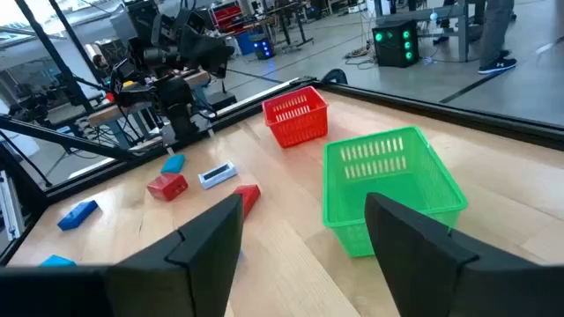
How about the red block seen at (169, 184), does it exceed 100 mm across?
Answer: no
How far off is the red block seen at (169, 184) from whoever took this picture in millimeters? Leave out the unit.
Answer: 485
What's the range from the camera to the green basket seen at (386, 163) in millimeters? Leave out the unit.
Answer: 352
